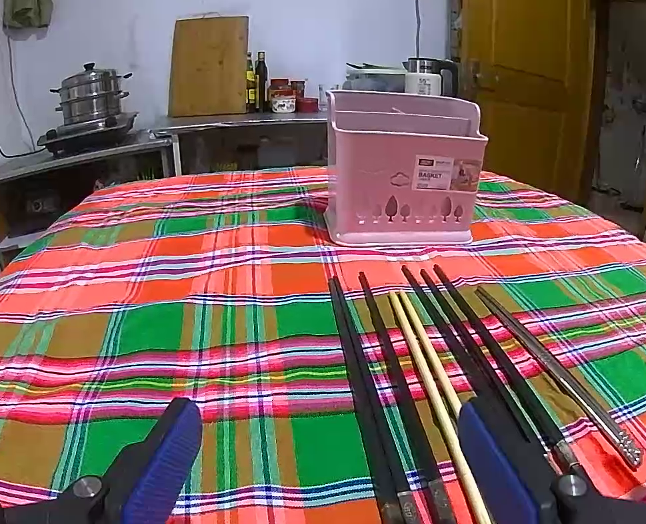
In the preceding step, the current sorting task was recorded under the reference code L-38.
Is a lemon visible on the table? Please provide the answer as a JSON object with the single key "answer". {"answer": "no"}
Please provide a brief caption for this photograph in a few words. Chopsticks and pink basket on plaid tablecloth
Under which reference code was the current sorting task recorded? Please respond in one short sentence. The sorting task was recorded under the reference code L-38.
camera to the basket at [403, 174] distance pls
Give it in mm. 365 millimetres
Has the plaid tablecloth at [203, 307] got more than 180 millimetres of space between it and the camera? Answer yes or no. yes
What's the distance between the surface at [520, 121] and the plaid tablecloth at [203, 307]? Give it in mm. 1847 millimetres
How far does the camera sit from the surface at [59, 139]? Give it in mm. 1115 millimetres
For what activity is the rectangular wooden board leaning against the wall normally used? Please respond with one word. Cutting
